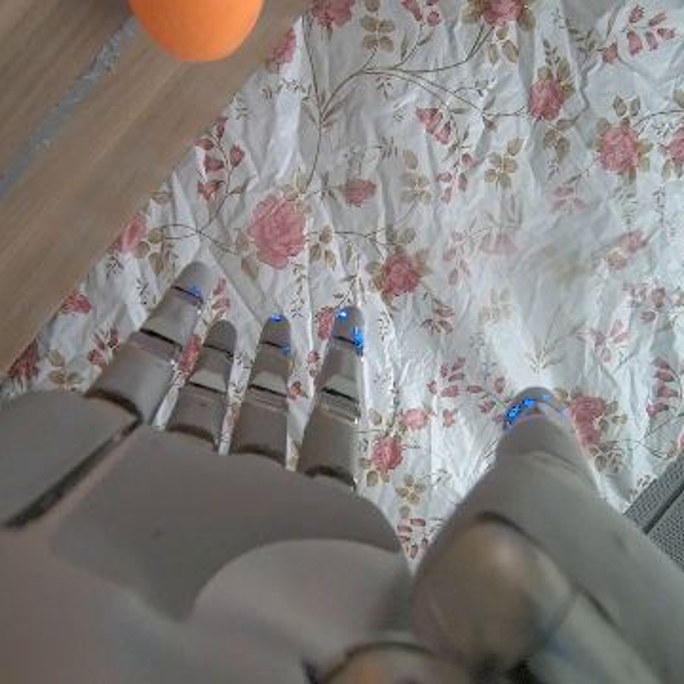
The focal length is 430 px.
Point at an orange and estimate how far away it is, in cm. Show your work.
Pixel: (198, 29)
Opposite edges: (145, 30), (249, 30)
Size in the image = 249 - 145 = 104 px
Physical size ≈ 5.4 cm
Distance = focal length · physical size / size in the image = 430 · 5.4 / 104 = 22.3 cm
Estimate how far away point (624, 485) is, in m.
0.668
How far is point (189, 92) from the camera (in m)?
0.408
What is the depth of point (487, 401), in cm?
62.0
